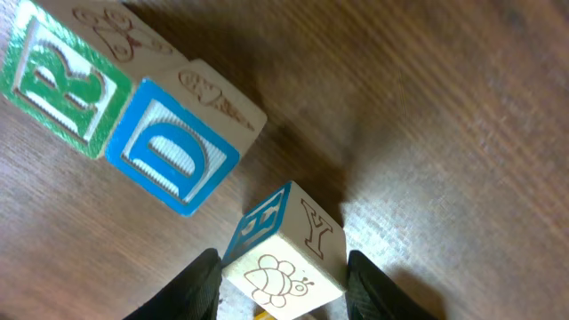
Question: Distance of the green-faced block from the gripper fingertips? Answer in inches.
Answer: 3.1 inches

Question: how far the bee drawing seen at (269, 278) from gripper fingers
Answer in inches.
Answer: 0.3 inches

